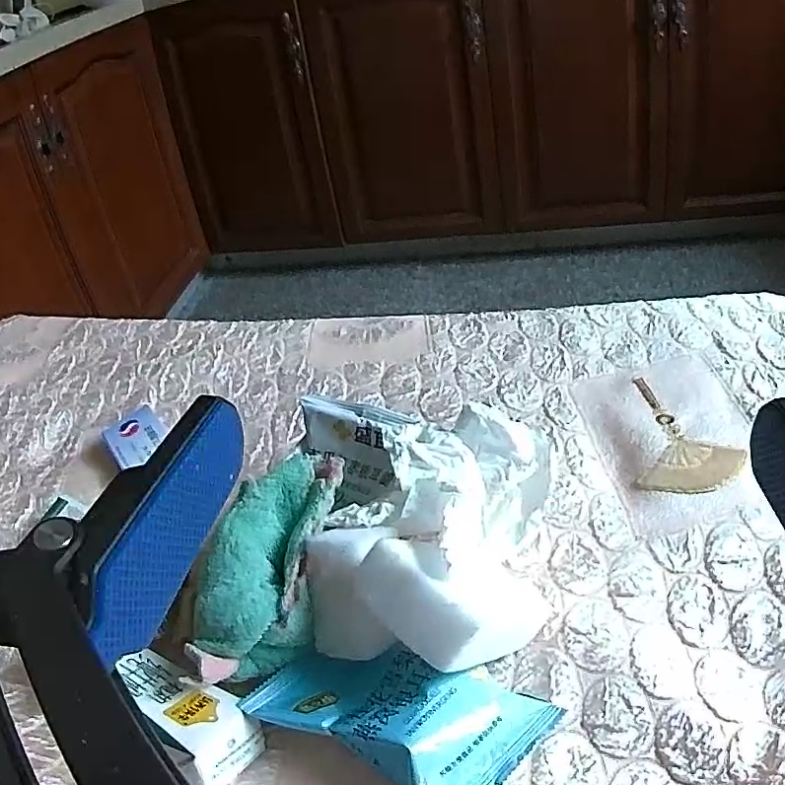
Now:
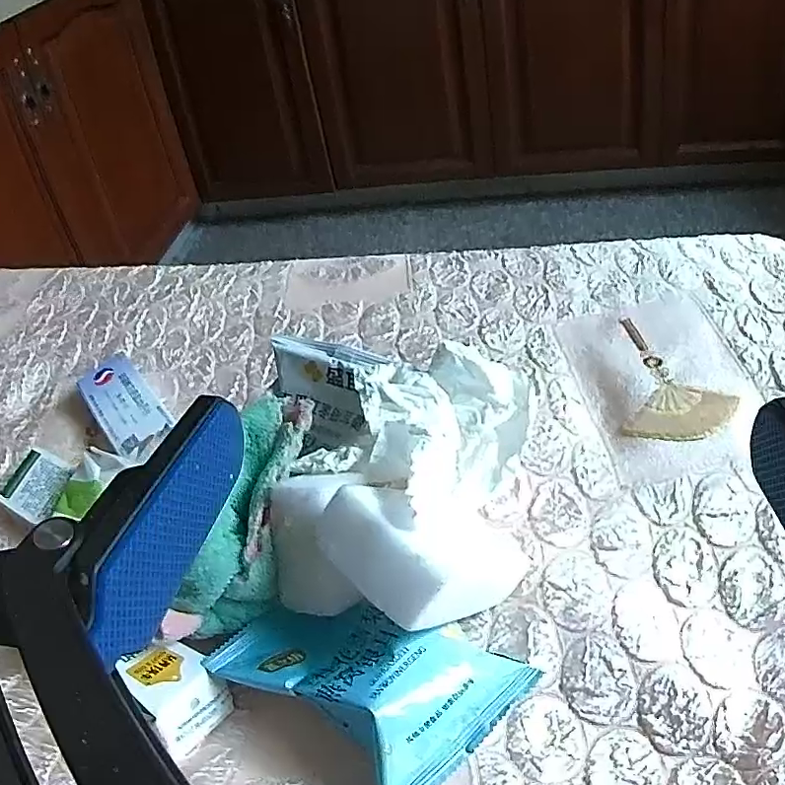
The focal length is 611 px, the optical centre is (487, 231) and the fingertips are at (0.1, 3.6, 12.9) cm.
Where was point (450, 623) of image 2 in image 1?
[478, 666]
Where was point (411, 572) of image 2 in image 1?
[445, 618]
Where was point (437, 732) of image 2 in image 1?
[468, 766]
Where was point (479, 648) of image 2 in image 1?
[505, 689]
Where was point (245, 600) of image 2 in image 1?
[280, 645]
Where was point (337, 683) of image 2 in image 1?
[373, 723]
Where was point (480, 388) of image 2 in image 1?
[504, 446]
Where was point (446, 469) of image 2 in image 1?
[472, 524]
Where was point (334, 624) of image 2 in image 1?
[367, 668]
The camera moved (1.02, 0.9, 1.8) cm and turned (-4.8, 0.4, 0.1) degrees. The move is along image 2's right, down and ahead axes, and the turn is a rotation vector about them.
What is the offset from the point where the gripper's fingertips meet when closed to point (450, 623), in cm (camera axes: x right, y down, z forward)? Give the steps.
Match in image 1: (478, 666)
Lens distortion: too large to triangulate
Depth by eye ~ 21.0 cm
Right of the camera ~ -1.5 cm
Down from the camera ~ 15.9 cm
From the fingertips = (right, down, depth) - fingertips = (-1.5, 15.9, 21.0) - (0.1, 3.6, 12.9) = (-1.6, 12.3, 8.1) cm
Is that point where the fingertips would close? no
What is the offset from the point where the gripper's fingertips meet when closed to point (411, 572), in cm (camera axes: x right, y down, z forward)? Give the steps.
Match in image 1: (445, 618)
Lens distortion: too large to triangulate
Depth by eye ~ 18.9 cm
Right of the camera ~ -2.7 cm
Down from the camera ~ 12.0 cm
From the fingertips = (right, down, depth) - fingertips = (-2.7, 12.0, 18.9) - (0.1, 3.6, 12.9) = (-2.8, 8.4, 6.0) cm
Is that point where the fingertips would close? no
